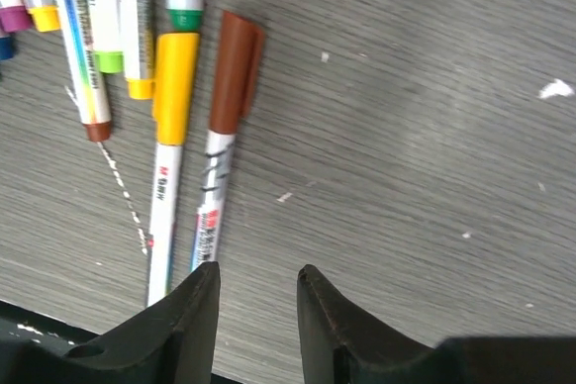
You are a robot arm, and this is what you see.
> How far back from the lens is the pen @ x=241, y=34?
14.4cm
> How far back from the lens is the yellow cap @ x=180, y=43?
14.7cm
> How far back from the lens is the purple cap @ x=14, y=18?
15.1cm
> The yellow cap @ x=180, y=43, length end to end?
4.1cm
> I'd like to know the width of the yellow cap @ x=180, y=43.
1.3cm
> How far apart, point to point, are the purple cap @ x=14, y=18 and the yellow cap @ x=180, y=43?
6.1cm
